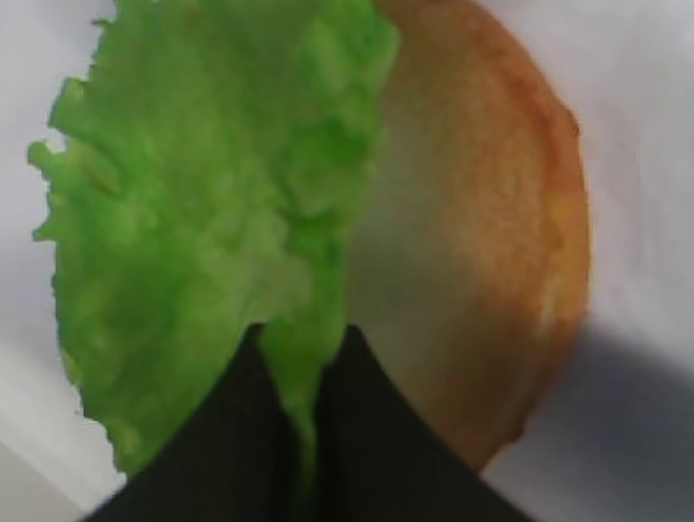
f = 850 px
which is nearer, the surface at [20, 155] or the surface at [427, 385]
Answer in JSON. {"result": "surface at [427, 385]"}
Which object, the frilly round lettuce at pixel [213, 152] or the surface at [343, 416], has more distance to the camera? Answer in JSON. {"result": "frilly round lettuce at pixel [213, 152]"}
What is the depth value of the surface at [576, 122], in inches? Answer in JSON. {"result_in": 5}
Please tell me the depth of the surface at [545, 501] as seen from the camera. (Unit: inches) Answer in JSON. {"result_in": 6}
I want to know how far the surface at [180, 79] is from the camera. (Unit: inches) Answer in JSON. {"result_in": 6}
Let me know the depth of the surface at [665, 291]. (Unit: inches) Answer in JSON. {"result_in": 5}
